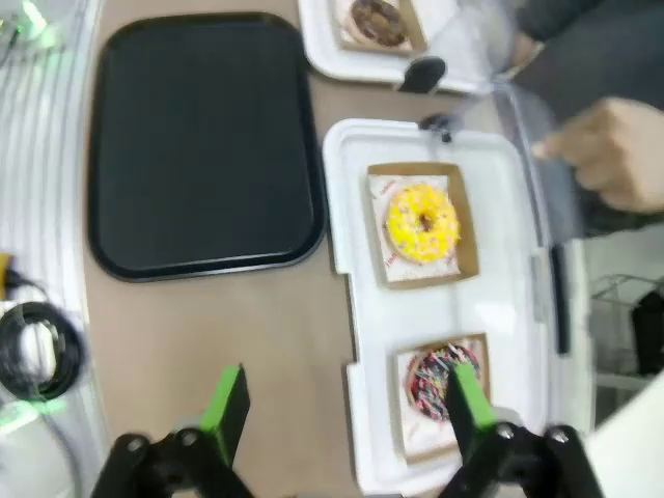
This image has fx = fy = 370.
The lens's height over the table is 399 mm.
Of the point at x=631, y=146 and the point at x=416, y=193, the point at x=416, y=193 is lower.
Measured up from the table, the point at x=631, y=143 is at 277 mm.
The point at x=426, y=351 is 29 mm above the table.
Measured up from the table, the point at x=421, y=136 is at 22 mm.
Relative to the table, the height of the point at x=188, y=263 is 0 mm.
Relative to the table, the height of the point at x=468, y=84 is 23 mm.
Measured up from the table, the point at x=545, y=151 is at 193 mm.
